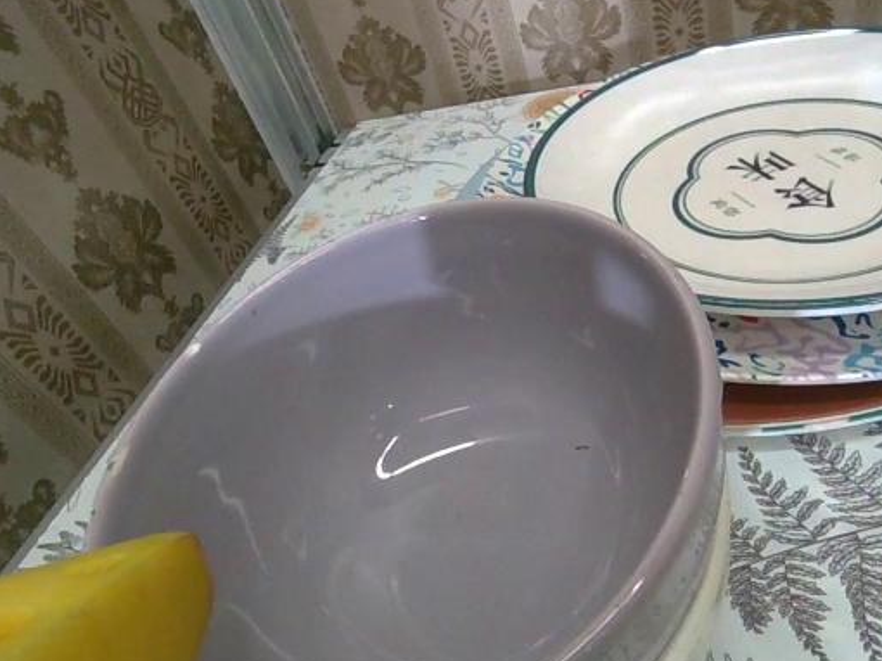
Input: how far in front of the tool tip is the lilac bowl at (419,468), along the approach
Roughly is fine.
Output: 6 cm
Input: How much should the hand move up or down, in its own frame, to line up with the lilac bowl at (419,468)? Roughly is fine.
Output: 3 cm down
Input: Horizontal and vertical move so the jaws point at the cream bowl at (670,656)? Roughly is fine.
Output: 2 cm right, then 2 cm down
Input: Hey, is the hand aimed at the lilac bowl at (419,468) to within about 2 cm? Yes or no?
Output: no
